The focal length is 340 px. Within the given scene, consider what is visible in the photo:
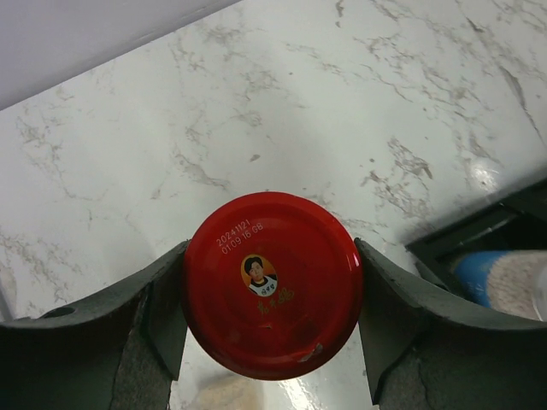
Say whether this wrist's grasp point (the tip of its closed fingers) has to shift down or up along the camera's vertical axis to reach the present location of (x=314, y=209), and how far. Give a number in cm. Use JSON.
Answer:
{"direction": "up", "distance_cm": 1.7}

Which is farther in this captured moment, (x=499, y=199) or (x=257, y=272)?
(x=499, y=199)

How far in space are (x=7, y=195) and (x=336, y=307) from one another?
1.268 ft

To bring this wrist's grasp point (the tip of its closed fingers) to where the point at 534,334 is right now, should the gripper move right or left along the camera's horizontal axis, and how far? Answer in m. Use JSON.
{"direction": "right", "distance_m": 0.035}

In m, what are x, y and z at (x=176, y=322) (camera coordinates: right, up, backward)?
(-0.034, -0.039, -0.111)

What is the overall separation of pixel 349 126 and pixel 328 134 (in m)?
0.025

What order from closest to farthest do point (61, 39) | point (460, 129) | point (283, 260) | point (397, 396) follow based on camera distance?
point (397, 396) → point (283, 260) → point (61, 39) → point (460, 129)

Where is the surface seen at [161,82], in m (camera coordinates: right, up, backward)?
(-0.129, 0.136, -0.366)

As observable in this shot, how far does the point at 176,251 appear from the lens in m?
0.127

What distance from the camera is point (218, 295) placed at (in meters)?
0.116

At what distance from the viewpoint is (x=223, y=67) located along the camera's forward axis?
370 millimetres

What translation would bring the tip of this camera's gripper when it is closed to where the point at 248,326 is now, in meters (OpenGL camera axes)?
(-0.009, -0.023, 0.035)

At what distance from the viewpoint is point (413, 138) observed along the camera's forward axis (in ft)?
1.205

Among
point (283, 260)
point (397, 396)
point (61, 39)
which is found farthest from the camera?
point (61, 39)

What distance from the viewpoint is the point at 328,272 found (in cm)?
11.4

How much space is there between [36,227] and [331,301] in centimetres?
35.5

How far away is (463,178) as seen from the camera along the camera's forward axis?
364 millimetres

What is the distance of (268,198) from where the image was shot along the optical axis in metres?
0.118

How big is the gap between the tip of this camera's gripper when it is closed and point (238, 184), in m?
0.215

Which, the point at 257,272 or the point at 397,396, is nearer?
the point at 397,396

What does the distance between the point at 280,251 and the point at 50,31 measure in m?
0.339

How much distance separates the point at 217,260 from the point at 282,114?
277 mm

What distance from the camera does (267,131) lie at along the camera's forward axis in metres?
0.363

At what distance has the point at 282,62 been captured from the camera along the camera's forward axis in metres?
0.373

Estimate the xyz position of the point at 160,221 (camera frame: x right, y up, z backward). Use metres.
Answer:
(-0.123, -0.016, -0.349)

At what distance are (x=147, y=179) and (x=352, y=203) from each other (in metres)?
0.219
